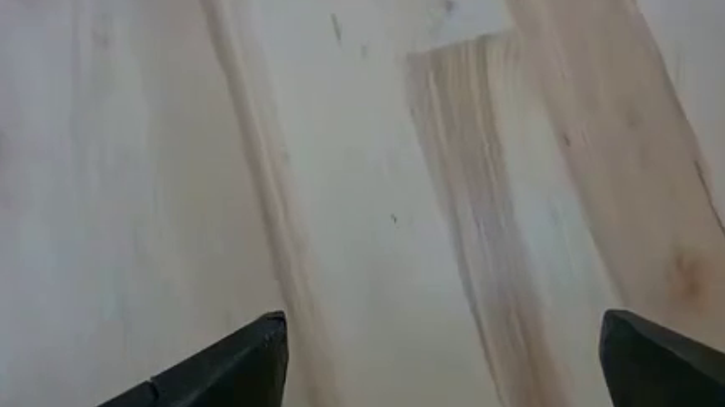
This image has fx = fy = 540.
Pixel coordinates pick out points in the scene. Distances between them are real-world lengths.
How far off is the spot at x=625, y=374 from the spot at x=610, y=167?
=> approx 0.097 meters
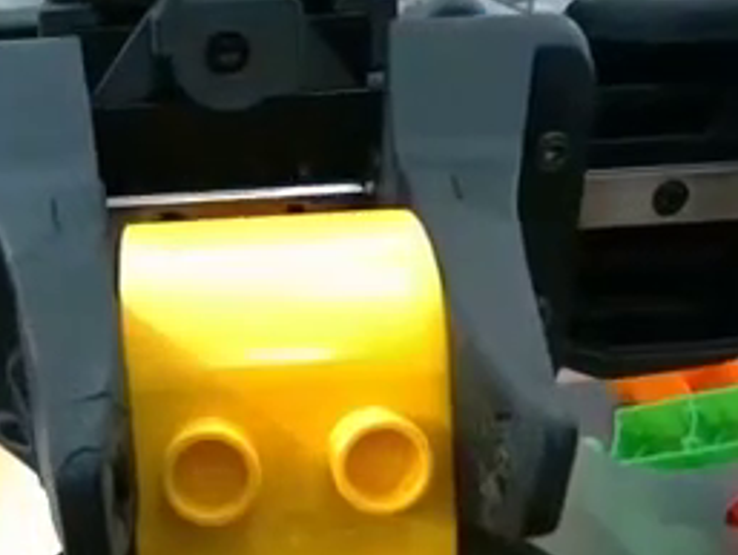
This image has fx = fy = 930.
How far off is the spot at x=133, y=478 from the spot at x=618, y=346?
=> approx 0.103 meters
